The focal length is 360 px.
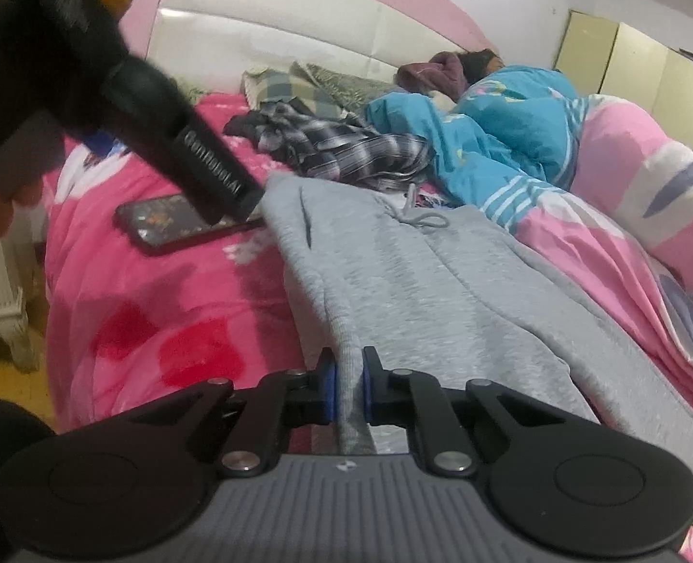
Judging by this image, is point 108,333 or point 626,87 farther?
point 626,87

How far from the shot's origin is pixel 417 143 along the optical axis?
0.530m

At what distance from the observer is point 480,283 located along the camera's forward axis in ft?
1.075

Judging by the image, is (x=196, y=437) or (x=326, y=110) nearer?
(x=196, y=437)

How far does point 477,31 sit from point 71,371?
5.248ft

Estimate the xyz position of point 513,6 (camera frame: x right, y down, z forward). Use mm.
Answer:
(810, -1324, 1223)

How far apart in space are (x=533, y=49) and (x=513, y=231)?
5.551 feet

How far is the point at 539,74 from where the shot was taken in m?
0.821

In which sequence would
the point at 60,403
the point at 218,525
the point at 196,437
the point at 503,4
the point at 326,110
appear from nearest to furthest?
the point at 218,525, the point at 196,437, the point at 60,403, the point at 326,110, the point at 503,4

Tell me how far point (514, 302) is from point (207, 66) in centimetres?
81.3

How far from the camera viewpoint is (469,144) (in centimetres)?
70.9

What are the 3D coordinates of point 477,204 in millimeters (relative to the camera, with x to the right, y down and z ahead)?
(213, -125, 553)

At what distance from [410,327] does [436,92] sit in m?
1.004

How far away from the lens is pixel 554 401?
19.9cm

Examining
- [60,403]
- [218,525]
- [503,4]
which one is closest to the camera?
[218,525]

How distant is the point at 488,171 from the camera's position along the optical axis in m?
0.607

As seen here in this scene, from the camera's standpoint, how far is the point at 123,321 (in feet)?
0.565

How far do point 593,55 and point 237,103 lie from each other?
2.101 m

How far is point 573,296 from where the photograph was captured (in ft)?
1.339

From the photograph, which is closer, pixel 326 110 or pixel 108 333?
pixel 108 333

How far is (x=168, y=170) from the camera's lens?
11.7 centimetres

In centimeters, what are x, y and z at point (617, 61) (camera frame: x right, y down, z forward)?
(157.5, -126.0, 134.3)

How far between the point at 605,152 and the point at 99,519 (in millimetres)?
726
